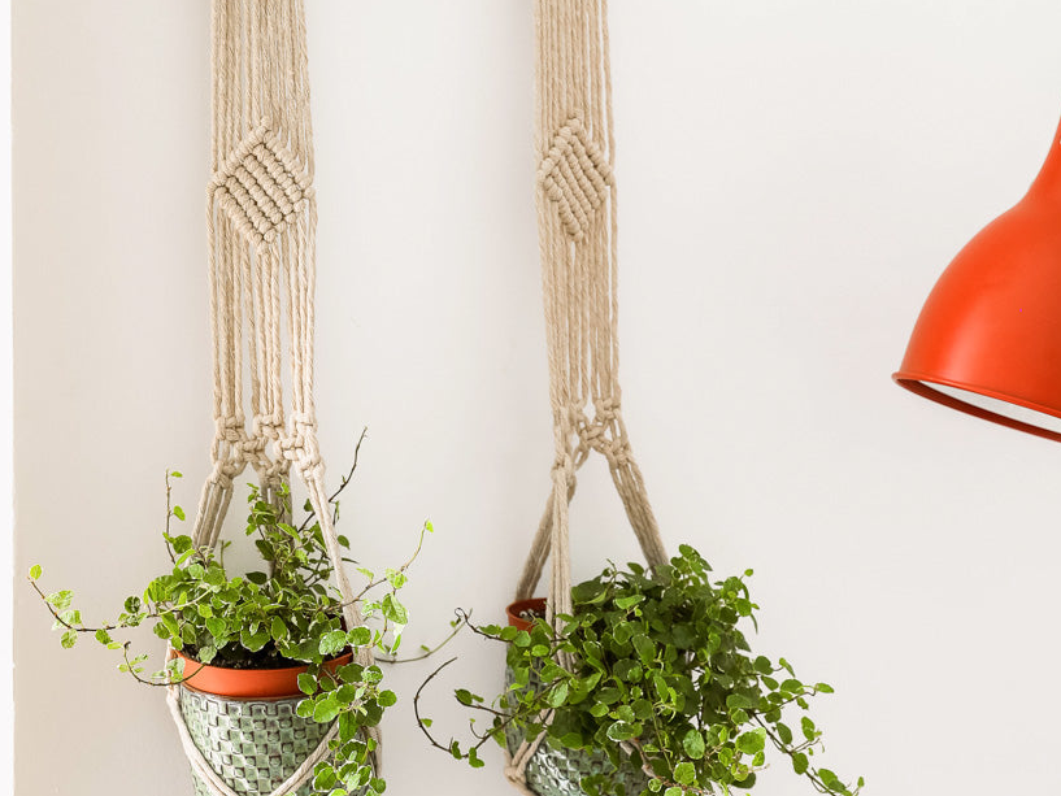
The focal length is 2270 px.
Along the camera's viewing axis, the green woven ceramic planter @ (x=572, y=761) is 5 feet out.
